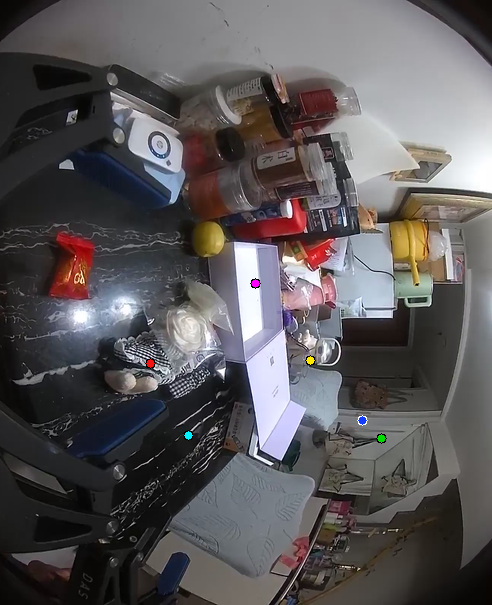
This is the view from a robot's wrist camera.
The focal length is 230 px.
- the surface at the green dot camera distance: 65 inches
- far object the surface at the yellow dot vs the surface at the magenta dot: the surface at the yellow dot
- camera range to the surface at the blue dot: 69 inches
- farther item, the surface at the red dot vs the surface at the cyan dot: the surface at the cyan dot
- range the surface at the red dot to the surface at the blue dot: 88 inches
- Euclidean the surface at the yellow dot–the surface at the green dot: 75 inches
